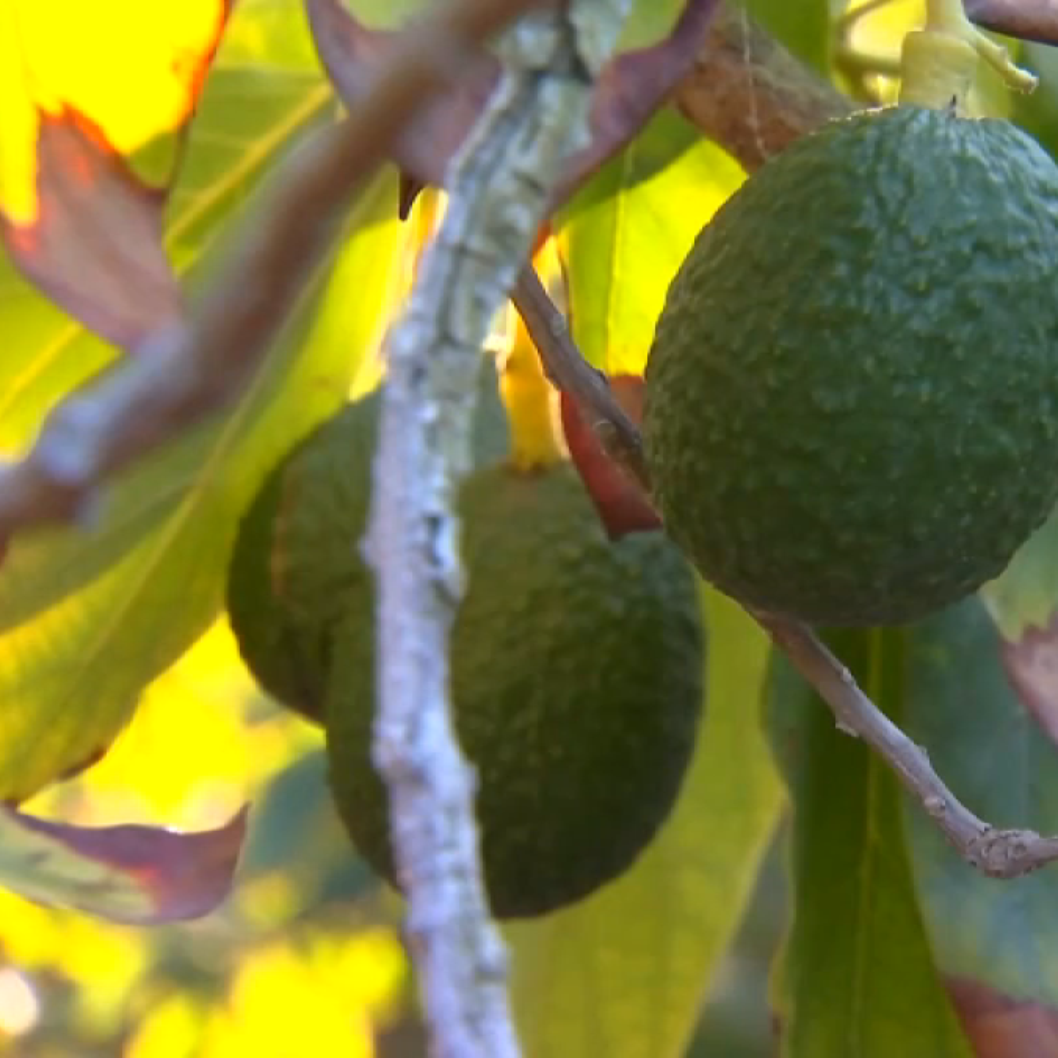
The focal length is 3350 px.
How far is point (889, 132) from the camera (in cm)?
58.1
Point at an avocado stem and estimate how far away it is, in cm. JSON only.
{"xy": [529, 408], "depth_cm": 71.6}
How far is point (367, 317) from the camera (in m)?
0.764
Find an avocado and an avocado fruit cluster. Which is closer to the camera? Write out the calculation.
Avocado: at (873, 365), depth ≈ 55.8 cm
Avocado fruit cluster: at (513, 657), depth ≈ 67.7 cm
Comparison: 55.8 < 67.7
Answer: avocado
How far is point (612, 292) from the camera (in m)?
0.699
